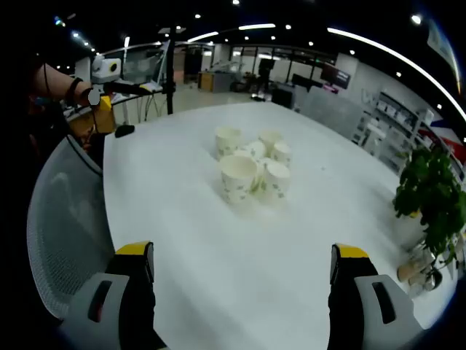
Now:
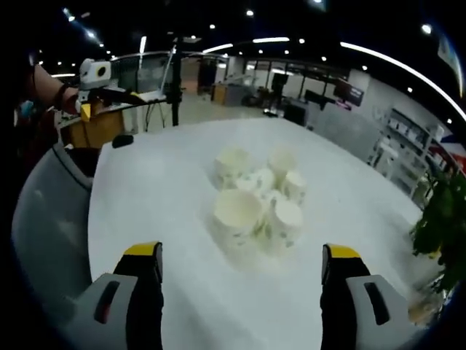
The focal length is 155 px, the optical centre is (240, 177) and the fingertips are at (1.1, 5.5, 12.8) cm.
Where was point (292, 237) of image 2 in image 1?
[282, 189]
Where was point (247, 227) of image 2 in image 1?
[247, 180]
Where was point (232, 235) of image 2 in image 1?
[236, 186]
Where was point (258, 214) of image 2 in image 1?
[255, 173]
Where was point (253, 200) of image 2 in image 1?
[250, 162]
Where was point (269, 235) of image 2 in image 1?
[264, 188]
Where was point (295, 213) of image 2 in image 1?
[284, 171]
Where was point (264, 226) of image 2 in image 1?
[260, 184]
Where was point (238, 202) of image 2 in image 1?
[238, 163]
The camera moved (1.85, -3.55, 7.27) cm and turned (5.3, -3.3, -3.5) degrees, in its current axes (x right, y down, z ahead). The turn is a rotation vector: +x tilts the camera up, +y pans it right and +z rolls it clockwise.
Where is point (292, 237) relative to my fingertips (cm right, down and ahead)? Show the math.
Same point in image 1: (282, 189)
Lens distortion: too large to triangulate
Depth ≈ 21.0 cm
Right of the camera ≈ 7.7 cm
Down from the camera ≈ 9.0 cm
From the fingertips = (right, down, depth) − fingertips = (7.7, 9.0, 21.0) − (1.1, 5.5, 12.8) = (6.6, 3.5, 8.2) cm
Would the fingertips close on that exact spot? no
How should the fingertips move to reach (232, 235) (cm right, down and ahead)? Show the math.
Same point in image 1: (236, 186)
Lens distortion: too large to triangulate
Depth ≈ 20.5 cm
Right of the camera ≈ -1.1 cm
Down from the camera ≈ 8.0 cm
From the fingertips = (right, down, depth) − fingertips = (-1.1, 8.0, 20.5) − (1.1, 5.5, 12.8) = (-2.2, 2.5, 7.7) cm
Would the fingertips close on that exact spot? no
